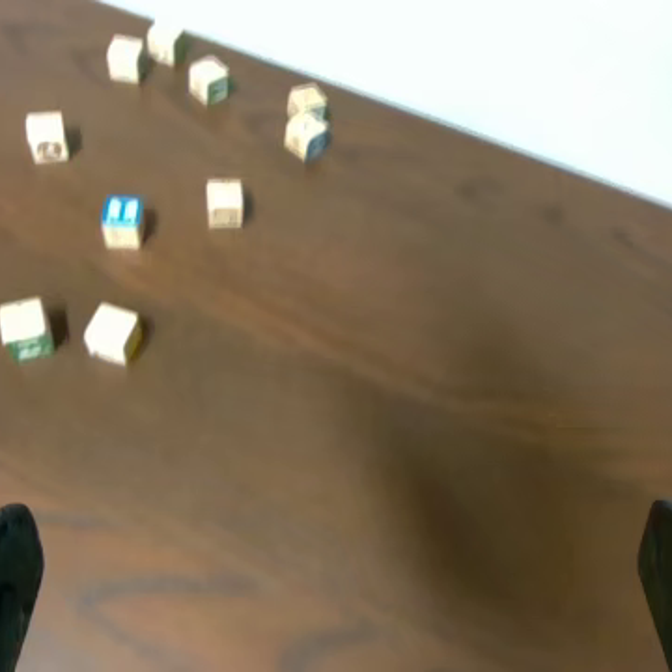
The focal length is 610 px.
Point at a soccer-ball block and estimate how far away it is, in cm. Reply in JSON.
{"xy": [124, 206], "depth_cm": 50.8}
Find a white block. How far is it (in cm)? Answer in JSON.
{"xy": [45, 122], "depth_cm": 54.7}
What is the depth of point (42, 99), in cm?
60.5
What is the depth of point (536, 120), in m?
0.64
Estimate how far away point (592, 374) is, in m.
0.54
